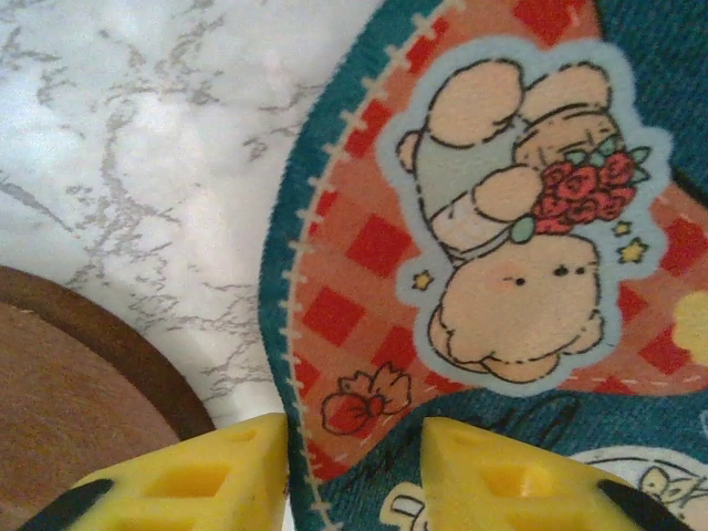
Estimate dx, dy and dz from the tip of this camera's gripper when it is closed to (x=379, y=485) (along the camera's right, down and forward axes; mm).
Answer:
(5, 10, 0)

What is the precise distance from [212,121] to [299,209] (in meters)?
0.023

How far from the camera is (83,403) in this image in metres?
0.091

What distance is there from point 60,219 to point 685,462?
138 mm

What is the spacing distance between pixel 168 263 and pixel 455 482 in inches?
2.63

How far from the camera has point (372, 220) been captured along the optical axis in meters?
0.075

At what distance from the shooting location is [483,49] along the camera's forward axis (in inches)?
2.58

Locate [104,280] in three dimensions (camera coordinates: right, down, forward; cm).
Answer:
(-5.3, 0.2, 9.1)

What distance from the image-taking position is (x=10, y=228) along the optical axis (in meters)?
0.089

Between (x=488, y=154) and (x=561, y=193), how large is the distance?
0.047ft

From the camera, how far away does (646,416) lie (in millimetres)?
87

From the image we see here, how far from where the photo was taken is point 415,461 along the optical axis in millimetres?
93

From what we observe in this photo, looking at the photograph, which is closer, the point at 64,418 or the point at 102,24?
the point at 102,24

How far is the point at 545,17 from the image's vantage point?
0.210 feet

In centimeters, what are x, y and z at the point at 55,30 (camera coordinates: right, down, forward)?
(-5.1, -4.1, 7.4)

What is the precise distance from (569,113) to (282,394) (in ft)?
0.236

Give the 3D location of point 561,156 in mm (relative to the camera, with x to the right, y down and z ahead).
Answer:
(34, -18, 71)

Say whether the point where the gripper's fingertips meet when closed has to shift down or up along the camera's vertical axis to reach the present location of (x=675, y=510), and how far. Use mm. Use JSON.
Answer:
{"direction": "down", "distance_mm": 17}

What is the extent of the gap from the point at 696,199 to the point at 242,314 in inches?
3.32

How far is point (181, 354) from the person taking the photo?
96 mm

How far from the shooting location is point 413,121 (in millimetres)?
70

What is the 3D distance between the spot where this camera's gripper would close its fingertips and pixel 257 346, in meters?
0.029

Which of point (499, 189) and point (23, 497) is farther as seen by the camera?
point (23, 497)

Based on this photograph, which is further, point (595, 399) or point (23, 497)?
point (23, 497)

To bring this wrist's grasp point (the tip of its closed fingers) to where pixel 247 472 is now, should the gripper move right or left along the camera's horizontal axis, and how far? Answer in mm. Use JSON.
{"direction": "left", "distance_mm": 17}
